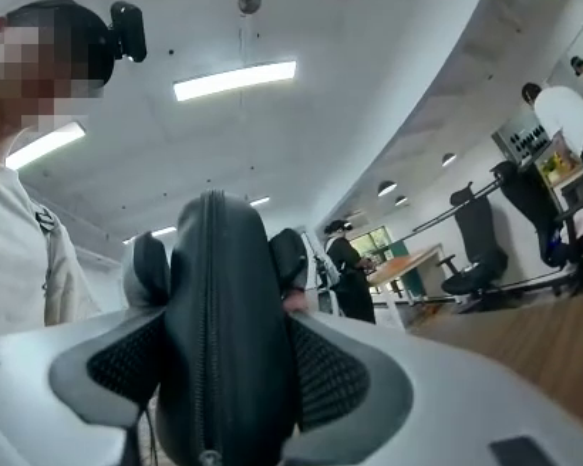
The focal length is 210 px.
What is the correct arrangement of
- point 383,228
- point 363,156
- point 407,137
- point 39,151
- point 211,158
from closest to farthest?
point 39,151, point 363,156, point 211,158, point 407,137, point 383,228

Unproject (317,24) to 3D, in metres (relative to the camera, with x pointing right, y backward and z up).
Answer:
(0.509, -2.020, 2.540)

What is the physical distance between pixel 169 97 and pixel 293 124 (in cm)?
232.2

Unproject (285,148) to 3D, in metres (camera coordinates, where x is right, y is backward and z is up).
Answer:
(-0.086, -4.445, 1.815)

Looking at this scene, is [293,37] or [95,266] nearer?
[293,37]

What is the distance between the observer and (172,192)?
13.702 feet

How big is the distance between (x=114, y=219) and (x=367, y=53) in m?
6.04

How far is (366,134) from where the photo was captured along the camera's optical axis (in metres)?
2.95

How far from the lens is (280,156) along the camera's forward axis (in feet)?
15.41

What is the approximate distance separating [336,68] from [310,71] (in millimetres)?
388

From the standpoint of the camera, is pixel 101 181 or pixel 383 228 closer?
pixel 101 181

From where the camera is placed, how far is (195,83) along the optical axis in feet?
4.69

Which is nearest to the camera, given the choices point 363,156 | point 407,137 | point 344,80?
point 344,80

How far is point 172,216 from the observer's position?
5.18 meters

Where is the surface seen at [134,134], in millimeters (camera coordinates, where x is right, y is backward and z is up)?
(-2261, -2367, 1447)

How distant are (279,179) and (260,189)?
58.0cm

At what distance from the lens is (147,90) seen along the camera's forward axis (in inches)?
73.79

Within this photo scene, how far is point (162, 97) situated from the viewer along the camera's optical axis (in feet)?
6.83

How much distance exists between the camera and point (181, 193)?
4387 mm

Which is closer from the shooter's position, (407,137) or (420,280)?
(420,280)

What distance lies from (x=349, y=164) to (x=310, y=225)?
251.6 cm

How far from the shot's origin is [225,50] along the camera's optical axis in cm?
189.8

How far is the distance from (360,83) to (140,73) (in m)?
2.84
